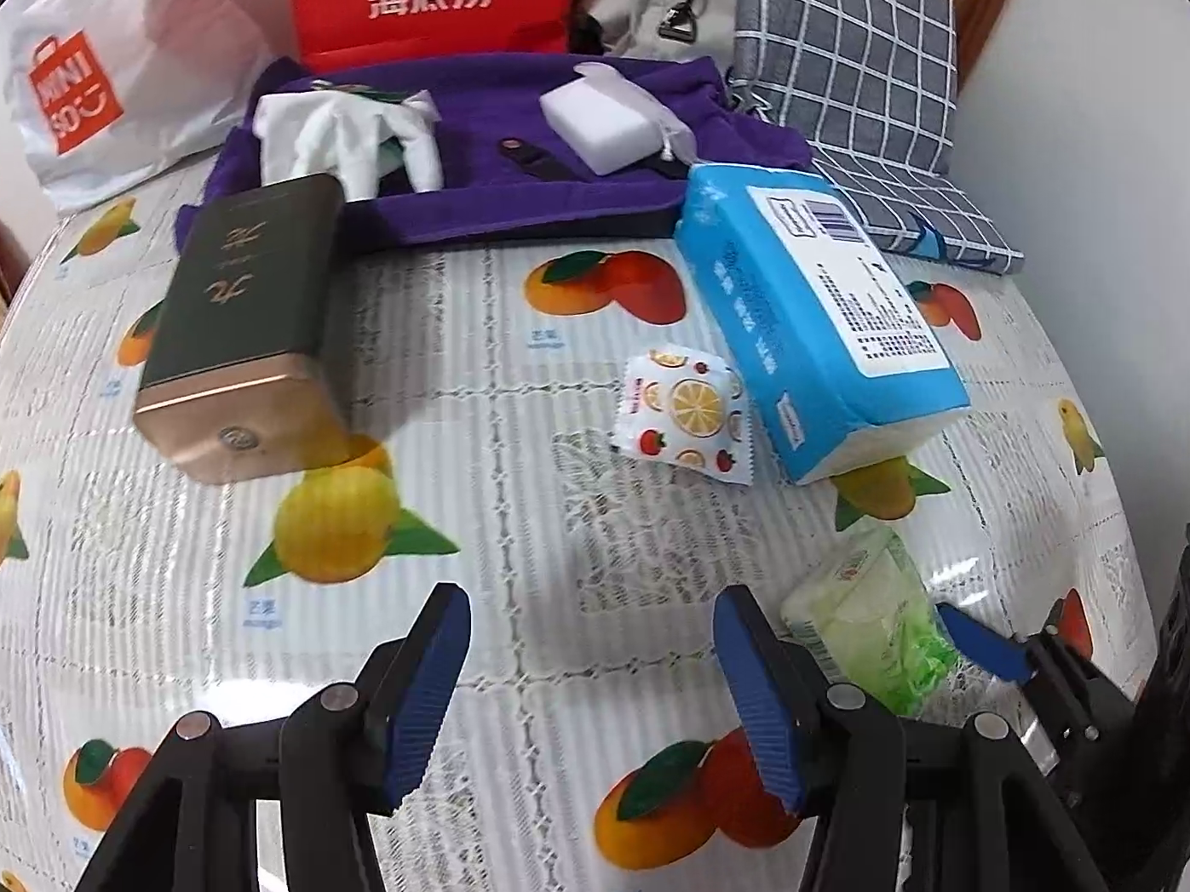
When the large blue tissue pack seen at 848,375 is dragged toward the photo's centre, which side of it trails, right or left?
right
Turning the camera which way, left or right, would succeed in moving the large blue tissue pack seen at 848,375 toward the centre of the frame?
right
